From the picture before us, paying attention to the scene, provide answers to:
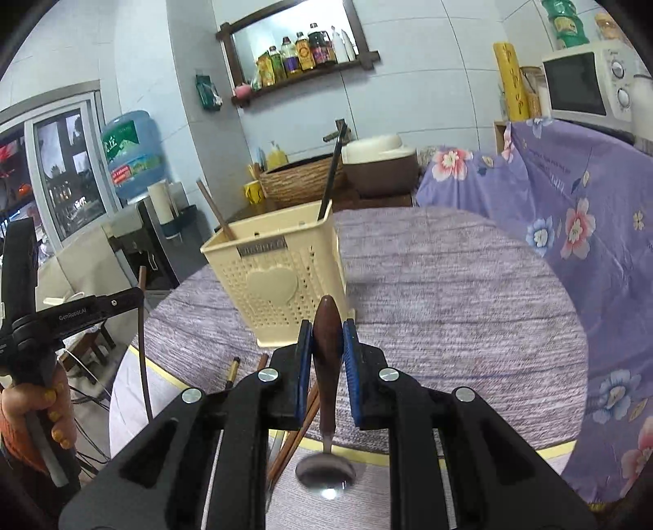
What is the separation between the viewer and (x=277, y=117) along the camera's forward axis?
1110 mm

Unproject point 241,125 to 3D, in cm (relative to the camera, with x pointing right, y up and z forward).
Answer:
(-46.4, 74.9, 115.9)

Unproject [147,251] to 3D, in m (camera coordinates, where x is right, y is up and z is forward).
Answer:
(-0.766, 0.049, 0.876)

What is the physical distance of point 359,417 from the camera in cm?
6.4

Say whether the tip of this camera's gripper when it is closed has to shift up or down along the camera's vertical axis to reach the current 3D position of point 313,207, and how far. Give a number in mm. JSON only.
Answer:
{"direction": "up", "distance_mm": 99}

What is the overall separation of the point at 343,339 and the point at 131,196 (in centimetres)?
117.9

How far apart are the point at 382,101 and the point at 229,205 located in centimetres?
86.1

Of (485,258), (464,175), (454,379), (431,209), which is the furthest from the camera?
(464,175)

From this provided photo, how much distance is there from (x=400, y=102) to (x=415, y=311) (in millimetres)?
1050

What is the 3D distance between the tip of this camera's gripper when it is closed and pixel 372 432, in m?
0.13

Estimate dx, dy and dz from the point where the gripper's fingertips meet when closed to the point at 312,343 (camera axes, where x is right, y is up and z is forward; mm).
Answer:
(-8, 0, -19)

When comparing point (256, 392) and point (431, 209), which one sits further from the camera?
point (431, 209)

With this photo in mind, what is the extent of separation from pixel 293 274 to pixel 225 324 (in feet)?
0.67

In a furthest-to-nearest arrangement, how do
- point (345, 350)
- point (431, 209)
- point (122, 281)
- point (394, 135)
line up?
point (122, 281) > point (394, 135) > point (431, 209) > point (345, 350)

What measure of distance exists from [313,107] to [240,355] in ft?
3.77

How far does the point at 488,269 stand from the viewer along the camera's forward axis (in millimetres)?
321

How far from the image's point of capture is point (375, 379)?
0.08 metres

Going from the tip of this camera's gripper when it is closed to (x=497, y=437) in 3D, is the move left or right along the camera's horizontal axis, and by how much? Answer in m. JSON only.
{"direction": "right", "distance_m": 0.046}

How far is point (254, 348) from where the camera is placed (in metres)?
0.32

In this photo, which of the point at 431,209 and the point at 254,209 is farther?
the point at 254,209

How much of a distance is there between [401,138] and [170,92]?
1.09 m

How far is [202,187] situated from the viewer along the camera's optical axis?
28.1 centimetres

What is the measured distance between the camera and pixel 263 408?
65 mm

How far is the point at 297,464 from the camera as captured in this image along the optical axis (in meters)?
0.16

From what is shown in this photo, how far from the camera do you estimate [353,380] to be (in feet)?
0.25

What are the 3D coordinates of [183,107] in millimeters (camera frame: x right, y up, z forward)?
(-604, 658, 777)

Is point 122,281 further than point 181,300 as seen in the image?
Yes
